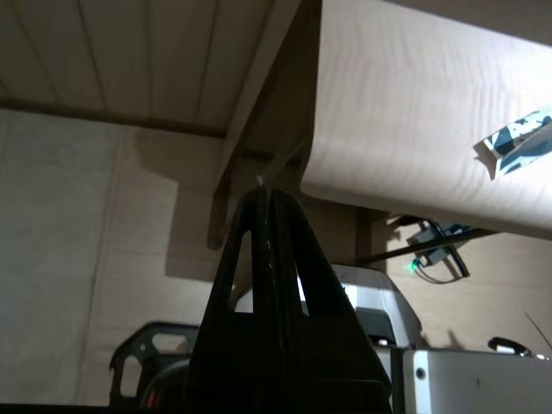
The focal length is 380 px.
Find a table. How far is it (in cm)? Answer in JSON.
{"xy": [402, 121], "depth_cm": 34.5}
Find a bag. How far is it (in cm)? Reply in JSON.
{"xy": [539, 135], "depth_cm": 36.7}
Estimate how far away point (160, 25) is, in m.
0.736
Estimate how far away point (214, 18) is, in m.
0.707
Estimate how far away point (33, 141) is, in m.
1.060
